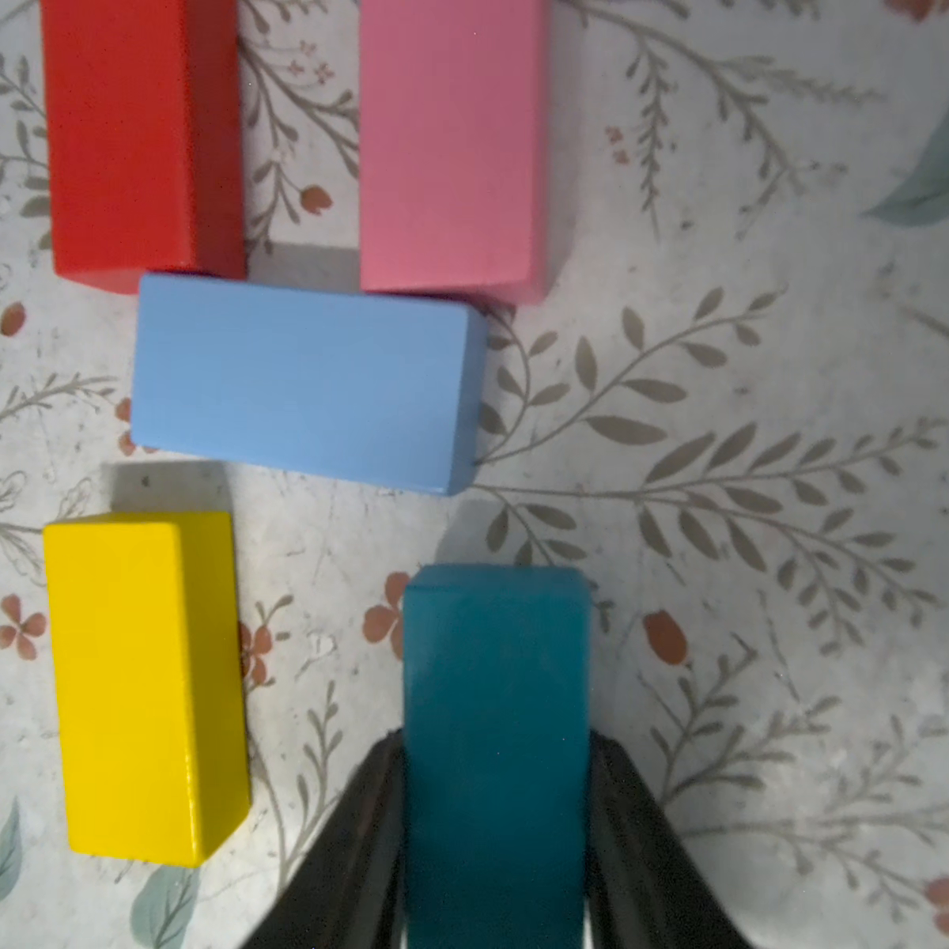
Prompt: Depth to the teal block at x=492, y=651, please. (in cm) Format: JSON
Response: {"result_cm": 8.2}

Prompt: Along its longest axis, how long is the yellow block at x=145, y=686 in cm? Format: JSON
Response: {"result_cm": 6.2}

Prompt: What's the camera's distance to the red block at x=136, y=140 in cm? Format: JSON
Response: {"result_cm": 9.2}

